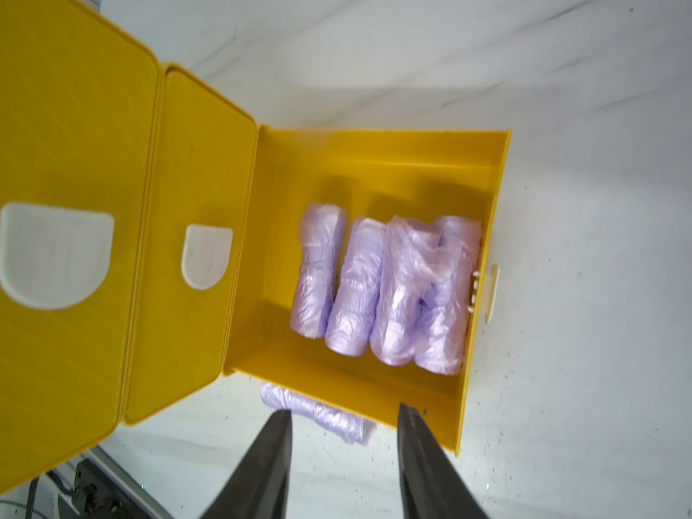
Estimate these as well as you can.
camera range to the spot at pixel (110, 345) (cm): 14.5
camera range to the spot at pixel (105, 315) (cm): 14.0
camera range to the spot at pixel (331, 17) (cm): 27.7
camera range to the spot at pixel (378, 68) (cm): 26.0
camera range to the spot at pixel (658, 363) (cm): 19.0
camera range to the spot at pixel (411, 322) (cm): 20.8
